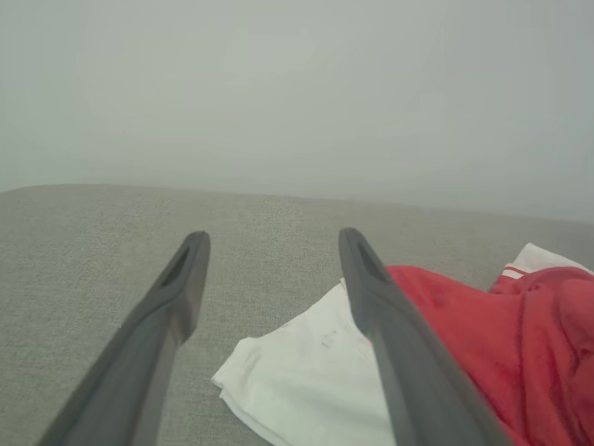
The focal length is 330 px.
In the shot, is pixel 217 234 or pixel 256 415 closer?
pixel 256 415

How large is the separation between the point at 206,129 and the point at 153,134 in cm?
9.4

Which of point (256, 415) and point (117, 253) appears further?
point (117, 253)

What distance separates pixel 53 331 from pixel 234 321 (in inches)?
4.89

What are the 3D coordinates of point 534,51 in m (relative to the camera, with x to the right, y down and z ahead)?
(0.364, -0.263, 0.485)

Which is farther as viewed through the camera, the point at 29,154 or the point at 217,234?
the point at 29,154

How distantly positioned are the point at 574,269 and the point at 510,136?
1.333 ft

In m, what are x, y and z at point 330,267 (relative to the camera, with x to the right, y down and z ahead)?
(0.030, 0.041, 0.299)

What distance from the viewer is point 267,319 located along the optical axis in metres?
0.24

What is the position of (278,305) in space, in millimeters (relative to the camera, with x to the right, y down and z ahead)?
(-14, 64, 255)

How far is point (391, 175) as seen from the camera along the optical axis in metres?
0.59

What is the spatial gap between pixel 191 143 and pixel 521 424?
551 millimetres

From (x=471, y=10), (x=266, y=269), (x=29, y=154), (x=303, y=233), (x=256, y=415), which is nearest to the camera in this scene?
(x=256, y=415)

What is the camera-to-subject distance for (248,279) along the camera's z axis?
27.7 centimetres

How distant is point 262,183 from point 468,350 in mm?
461

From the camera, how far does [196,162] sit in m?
0.58

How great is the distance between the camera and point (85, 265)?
27.5 centimetres

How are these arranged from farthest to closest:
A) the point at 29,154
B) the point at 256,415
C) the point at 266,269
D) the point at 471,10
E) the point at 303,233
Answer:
the point at 29,154 → the point at 471,10 → the point at 303,233 → the point at 266,269 → the point at 256,415

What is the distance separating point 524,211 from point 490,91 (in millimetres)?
260

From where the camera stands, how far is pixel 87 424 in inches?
2.09

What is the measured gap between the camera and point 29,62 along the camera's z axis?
0.49m

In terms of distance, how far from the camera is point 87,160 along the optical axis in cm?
57.9

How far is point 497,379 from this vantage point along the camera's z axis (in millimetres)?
183
